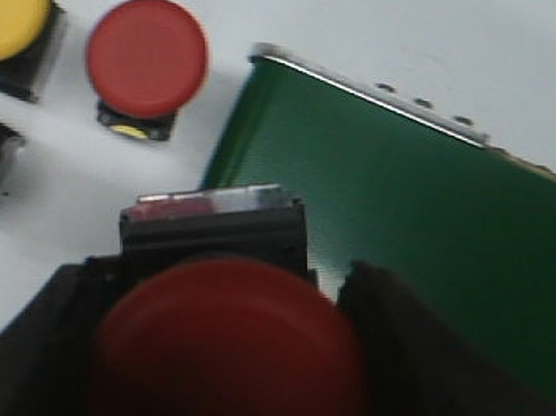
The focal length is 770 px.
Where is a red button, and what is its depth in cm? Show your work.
Position in the image: (147, 54)
Endpoints: (87, 57), (207, 57)
Size in pixels = 207 − 87 = 120 px
Real size ≈ 3.7 cm
Distance = focal length × real size / size in pixels = 770 × 3.7 / 120 = 23.7 cm
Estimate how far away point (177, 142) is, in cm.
31.1
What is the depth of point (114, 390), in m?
0.102
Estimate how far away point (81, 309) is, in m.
0.113
